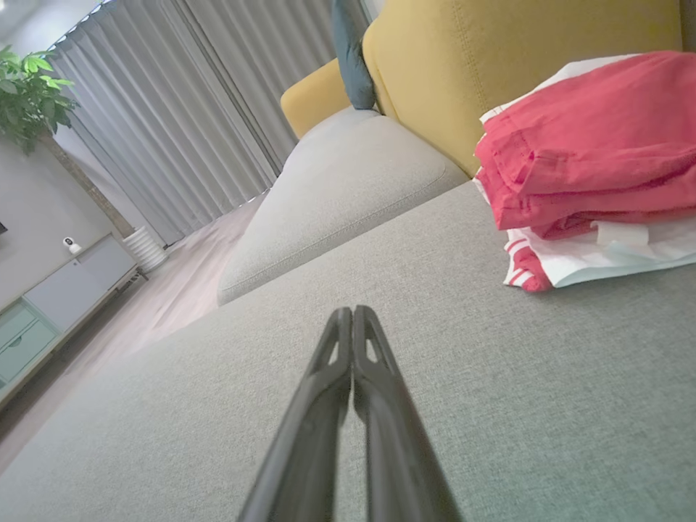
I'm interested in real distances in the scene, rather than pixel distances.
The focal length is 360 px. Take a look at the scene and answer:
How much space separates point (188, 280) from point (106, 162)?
7.503 ft

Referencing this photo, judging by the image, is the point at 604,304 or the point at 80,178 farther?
the point at 80,178

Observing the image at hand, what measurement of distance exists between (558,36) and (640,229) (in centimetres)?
40.5

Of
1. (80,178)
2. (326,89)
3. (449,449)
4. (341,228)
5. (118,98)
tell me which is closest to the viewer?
(449,449)

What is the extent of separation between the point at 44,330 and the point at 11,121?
172.0 cm

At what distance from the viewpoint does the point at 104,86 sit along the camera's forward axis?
11.235ft

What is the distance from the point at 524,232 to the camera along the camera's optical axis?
10.08 inches

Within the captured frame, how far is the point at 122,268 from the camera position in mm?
2859

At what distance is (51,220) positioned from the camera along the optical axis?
9.352ft

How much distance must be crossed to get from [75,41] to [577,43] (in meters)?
4.28

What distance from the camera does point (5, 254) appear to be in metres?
2.40

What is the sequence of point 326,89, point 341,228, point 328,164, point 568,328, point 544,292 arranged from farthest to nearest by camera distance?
point 326,89 > point 328,164 > point 341,228 > point 544,292 > point 568,328

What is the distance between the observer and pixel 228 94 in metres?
3.49

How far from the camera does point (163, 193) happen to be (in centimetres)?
386.5

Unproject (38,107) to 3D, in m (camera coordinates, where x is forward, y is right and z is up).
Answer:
(2.766, -2.391, 1.186)

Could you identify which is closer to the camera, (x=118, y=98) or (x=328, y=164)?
(x=328, y=164)

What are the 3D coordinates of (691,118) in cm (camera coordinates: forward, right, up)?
(19.5, 19.0, 7.9)

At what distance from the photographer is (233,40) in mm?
3317

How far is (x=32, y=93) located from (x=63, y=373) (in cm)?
215.3

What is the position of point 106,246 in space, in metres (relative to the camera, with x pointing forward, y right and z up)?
(2.810, -1.899, 0.117)

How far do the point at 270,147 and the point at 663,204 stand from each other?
3.81 metres

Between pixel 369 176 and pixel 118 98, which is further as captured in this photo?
pixel 118 98

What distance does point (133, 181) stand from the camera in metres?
3.80
